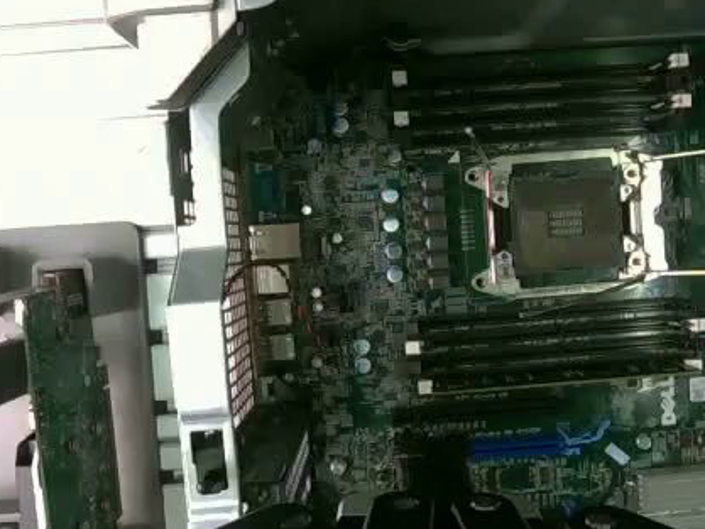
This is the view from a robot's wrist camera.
Guess how far the motherboard at (344, 234) is from the lens. Measure in inches. Answer in JSON. Answer: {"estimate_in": 13.8}
How far from the camera would you say the cpu socket at (563, 220) is (inches)? Answer in JSON. Answer: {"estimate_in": 13.5}
Please give distance of the motherboard at (344, 234) from the cpu socket at (563, 220). Measure in inches. Answer in JSON. Answer: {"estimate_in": 4.6}
For this image, determine the depth of the point at (183, 176). Measure in inches. Answer in JSON. Answer: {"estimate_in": 8.6}
Taking 25 in as the threshold, is the point at (573, 98) beyond it from the camera? Answer in JSON. Answer: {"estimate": false}
How far is the point at (2, 338) from where the picture was taken (inches)? Answer in JSON. Answer: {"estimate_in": 14.7}
